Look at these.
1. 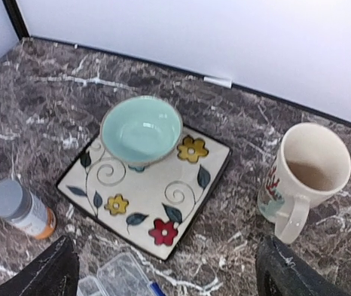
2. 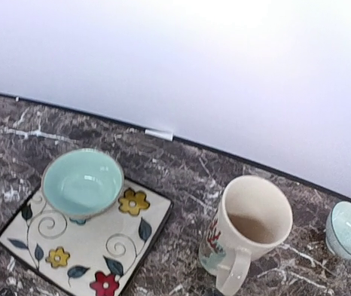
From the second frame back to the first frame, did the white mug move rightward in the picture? yes
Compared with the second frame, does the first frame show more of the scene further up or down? down
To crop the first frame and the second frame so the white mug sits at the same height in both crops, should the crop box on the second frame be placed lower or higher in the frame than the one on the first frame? lower
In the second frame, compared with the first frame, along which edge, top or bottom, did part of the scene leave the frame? bottom
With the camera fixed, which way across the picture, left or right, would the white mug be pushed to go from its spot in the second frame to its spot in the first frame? right
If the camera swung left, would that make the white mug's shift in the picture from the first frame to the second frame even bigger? no
